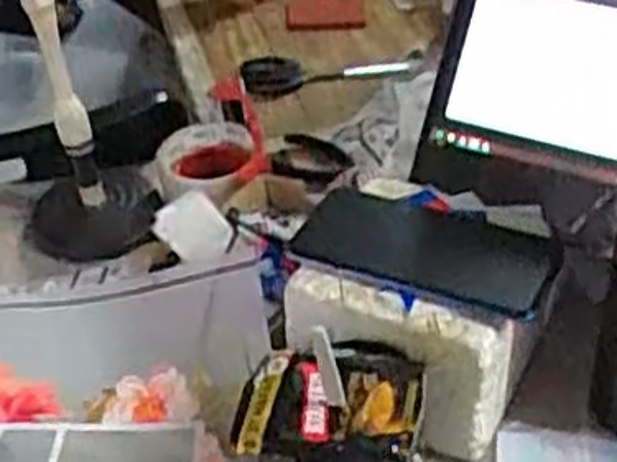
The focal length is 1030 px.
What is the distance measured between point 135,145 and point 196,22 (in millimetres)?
409

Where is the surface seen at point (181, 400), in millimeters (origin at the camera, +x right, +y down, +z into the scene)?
(-83, 112, 689)

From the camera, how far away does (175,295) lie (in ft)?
2.410

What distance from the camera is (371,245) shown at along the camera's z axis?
736 mm

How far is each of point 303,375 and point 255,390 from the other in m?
0.029

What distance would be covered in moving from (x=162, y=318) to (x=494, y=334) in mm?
251

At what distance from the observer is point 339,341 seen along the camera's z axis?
0.646 m

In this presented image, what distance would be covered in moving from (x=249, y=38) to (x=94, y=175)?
40.8 centimetres

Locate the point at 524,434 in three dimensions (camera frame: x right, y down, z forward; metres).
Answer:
(0.148, 0.140, 0.699)

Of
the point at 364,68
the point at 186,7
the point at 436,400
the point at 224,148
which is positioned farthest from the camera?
the point at 186,7

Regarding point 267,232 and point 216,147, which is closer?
point 267,232

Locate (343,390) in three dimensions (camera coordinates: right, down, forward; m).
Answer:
(0.020, 0.091, 0.590)

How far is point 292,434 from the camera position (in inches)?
23.48

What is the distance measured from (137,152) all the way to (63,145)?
15.2 cm

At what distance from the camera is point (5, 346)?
76.6 cm

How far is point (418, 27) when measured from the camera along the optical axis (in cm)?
123.5

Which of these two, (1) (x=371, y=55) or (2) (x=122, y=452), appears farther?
(1) (x=371, y=55)

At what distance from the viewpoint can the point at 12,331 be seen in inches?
30.14

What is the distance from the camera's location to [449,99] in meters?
0.741

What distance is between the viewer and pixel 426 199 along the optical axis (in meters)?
0.722

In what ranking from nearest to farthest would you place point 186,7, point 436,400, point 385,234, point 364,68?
1. point 436,400
2. point 385,234
3. point 364,68
4. point 186,7

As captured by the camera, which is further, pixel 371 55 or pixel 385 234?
pixel 371 55

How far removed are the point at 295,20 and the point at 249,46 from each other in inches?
2.59
